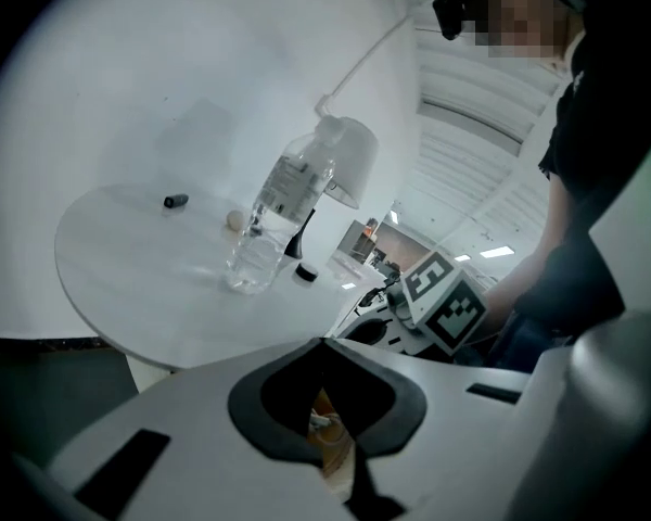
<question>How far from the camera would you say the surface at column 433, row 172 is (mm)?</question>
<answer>2354 mm.</answer>
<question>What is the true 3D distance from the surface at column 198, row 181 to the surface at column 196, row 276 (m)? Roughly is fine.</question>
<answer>0.48 m.</answer>
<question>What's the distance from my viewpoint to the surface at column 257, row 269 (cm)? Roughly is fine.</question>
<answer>18 cm.</answer>
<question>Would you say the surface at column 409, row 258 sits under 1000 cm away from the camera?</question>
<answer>Yes.</answer>
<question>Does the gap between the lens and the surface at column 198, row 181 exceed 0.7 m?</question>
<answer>No.</answer>
